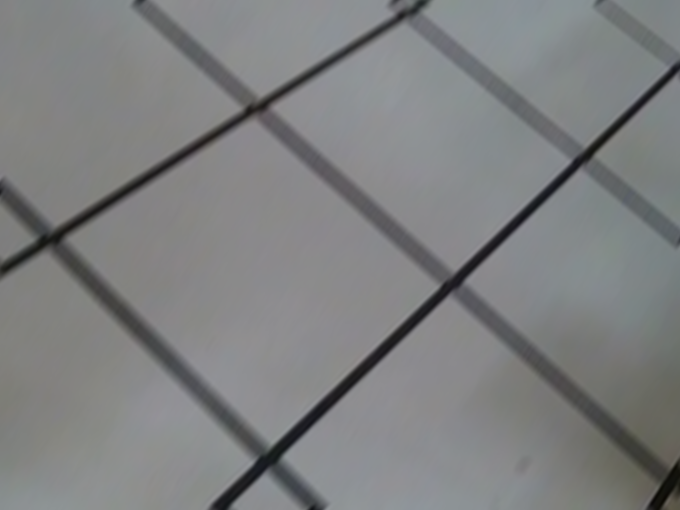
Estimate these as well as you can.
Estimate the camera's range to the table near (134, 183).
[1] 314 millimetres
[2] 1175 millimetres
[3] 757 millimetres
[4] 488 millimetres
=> 1
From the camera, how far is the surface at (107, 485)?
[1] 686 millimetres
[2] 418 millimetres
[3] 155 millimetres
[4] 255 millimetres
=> 4
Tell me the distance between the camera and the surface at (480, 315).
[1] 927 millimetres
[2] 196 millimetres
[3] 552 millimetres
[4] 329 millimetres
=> 4
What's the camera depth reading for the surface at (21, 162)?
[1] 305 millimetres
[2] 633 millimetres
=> 1
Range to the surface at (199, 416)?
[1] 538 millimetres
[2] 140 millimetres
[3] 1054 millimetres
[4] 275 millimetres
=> 4
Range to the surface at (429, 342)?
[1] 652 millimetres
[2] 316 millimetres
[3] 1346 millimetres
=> 2
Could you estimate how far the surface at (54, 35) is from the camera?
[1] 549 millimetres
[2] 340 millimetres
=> 2
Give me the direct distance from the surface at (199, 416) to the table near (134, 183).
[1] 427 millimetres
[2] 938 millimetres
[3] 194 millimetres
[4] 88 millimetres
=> 4
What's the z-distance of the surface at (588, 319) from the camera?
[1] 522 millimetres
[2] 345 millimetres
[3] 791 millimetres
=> 2
